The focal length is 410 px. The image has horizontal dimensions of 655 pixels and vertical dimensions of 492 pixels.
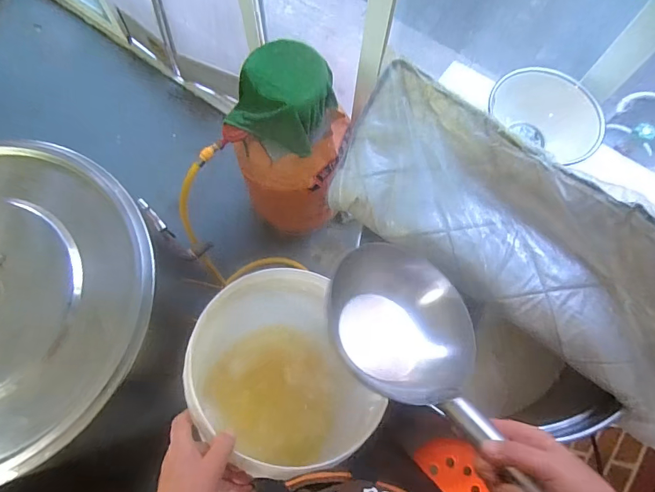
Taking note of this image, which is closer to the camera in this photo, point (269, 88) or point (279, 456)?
point (279, 456)

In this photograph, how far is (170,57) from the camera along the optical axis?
1.52 m

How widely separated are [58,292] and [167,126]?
1.15 meters

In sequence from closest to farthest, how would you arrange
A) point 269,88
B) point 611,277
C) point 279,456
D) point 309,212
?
point 611,277 → point 279,456 → point 269,88 → point 309,212

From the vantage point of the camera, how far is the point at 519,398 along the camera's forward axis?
0.82m

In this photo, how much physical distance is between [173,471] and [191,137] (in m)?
1.39

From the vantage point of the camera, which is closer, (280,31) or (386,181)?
(386,181)

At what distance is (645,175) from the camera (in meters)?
0.73

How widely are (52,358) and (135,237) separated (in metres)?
0.21

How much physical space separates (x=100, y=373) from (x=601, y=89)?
89.3 centimetres

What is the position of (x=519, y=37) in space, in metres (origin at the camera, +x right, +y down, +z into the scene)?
(0.341, -0.369, 0.722)

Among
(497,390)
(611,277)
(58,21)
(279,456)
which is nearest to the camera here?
(611,277)

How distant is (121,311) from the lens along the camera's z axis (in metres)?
0.61

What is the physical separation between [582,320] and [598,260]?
9.3 cm

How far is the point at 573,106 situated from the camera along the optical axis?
0.66 meters

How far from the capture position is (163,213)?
5.141 ft

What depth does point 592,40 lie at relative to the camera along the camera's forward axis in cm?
64.3

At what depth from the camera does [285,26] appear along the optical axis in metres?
2.08

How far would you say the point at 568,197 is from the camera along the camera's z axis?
1.906ft

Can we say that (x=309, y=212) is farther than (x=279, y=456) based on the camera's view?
Yes

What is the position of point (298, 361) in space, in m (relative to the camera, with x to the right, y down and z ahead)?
(-0.050, 0.199, 0.704)

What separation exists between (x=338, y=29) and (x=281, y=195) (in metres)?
1.43

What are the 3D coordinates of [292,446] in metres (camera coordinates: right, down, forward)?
(-0.057, 0.329, 0.671)
